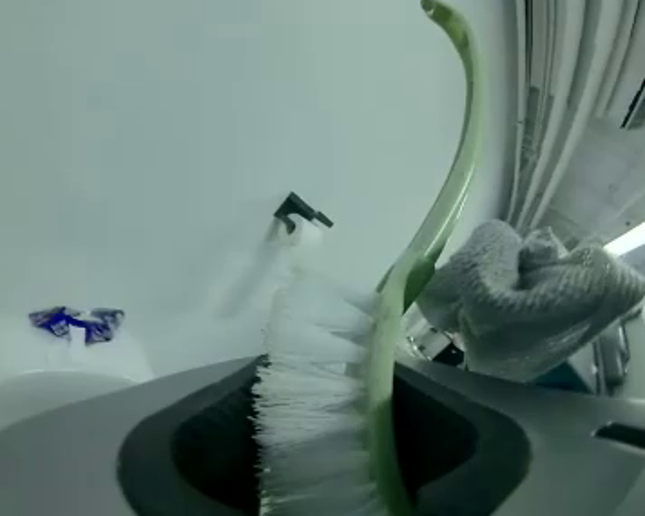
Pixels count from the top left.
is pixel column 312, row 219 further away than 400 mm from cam yes
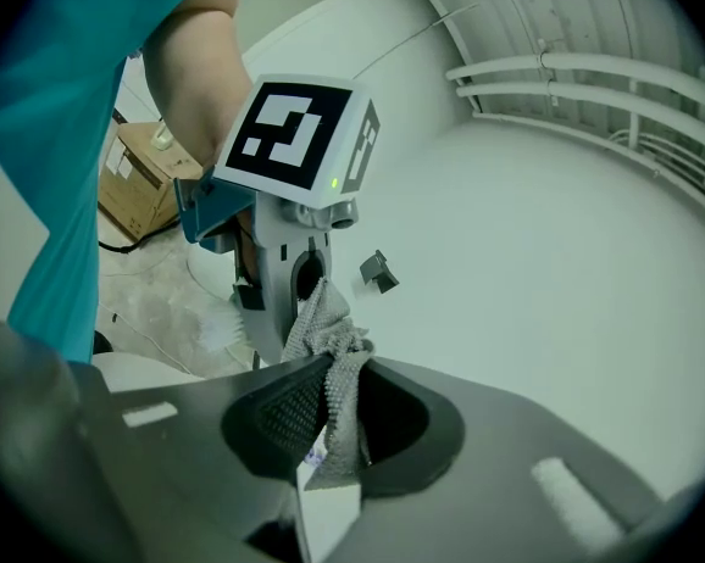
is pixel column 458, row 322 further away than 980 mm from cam no
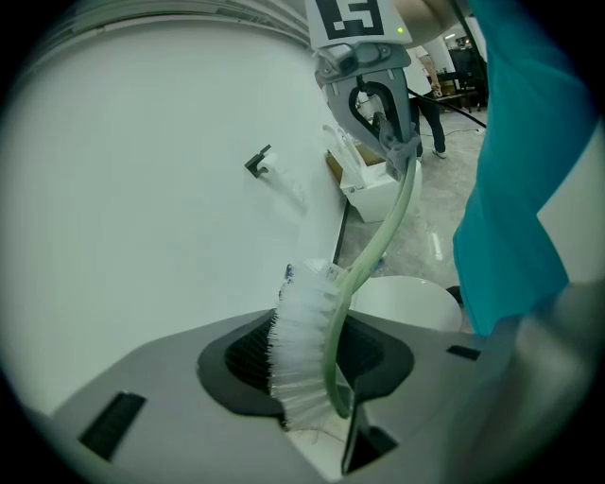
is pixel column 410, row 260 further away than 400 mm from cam yes
